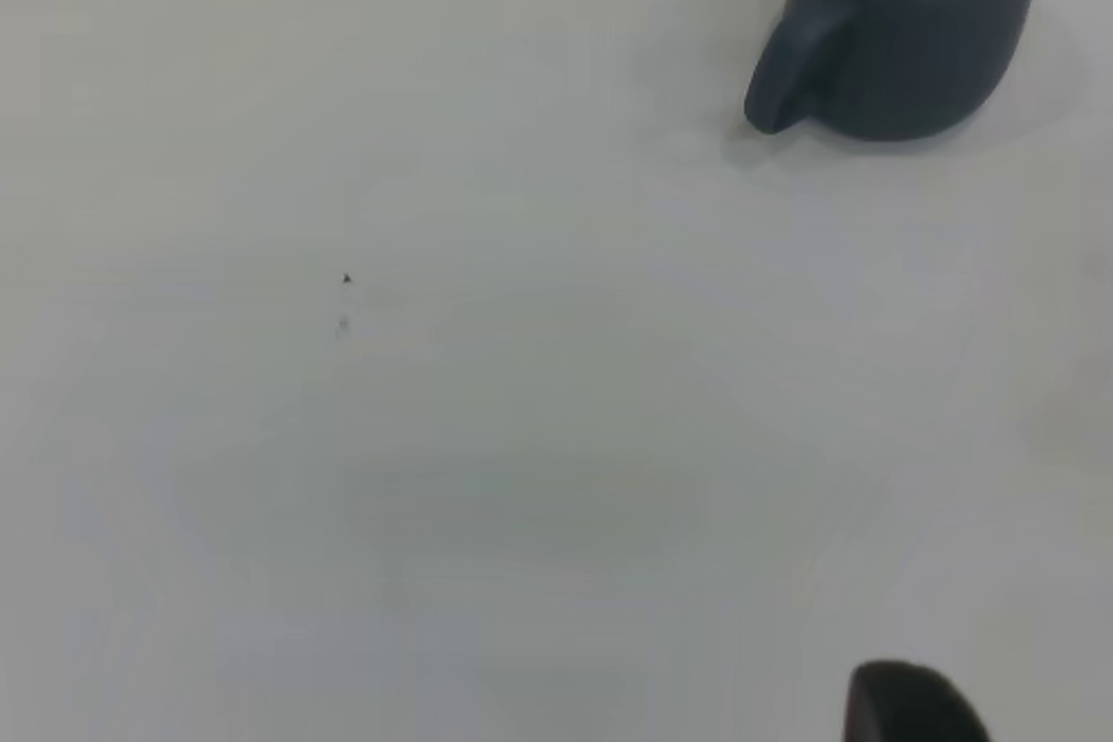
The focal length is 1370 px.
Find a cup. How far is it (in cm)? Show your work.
Pixel: (909, 14)
Endpoints: (781, 15), (1026, 15)
Apparent span = 1026 - 781 = 245 px
Real span ≈ 9.5 cm
Depth = focal length * real span / apparent span = 1370 * 9.5 / 245 = 53.1 cm
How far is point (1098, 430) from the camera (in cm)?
52.3
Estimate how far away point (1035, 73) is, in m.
0.601
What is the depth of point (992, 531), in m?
0.505
